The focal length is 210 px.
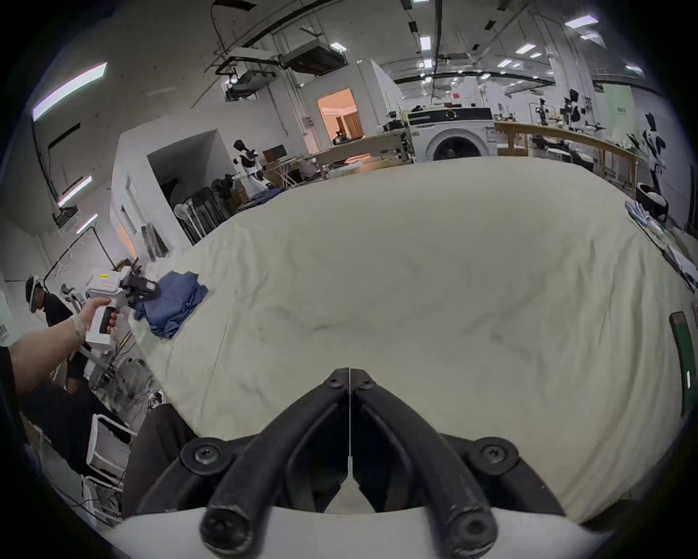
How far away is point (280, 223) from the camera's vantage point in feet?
2.009

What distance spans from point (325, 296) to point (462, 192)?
0.430 metres

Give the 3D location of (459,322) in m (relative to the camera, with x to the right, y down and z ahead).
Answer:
(0.109, 0.042, 0.182)

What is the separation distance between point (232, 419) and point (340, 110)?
283.21 inches

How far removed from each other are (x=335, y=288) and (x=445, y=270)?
0.483 feet

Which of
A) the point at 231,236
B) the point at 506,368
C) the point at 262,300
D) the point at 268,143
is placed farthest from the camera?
the point at 268,143

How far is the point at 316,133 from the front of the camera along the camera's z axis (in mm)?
5359

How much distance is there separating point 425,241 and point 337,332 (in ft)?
0.649

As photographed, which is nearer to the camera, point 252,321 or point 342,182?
point 252,321

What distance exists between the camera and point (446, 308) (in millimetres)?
200

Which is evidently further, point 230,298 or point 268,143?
point 268,143

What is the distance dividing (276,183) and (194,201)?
192.0 centimetres

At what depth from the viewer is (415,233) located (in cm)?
33.5

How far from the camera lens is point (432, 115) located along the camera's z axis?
974mm

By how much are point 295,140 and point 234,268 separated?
624.9cm

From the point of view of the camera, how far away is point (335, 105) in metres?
4.851

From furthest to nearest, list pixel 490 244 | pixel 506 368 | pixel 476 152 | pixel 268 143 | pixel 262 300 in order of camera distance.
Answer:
pixel 268 143
pixel 476 152
pixel 262 300
pixel 490 244
pixel 506 368

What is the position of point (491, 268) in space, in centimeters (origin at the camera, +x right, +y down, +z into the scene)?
(17.9, -1.4, 22.1)

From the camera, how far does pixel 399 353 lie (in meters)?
0.179

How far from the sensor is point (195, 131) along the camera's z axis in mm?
2894

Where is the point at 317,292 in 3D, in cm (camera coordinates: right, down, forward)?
(-4.4, 1.8, 28.7)

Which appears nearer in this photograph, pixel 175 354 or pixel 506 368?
pixel 506 368

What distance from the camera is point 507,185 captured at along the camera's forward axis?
1.358ft
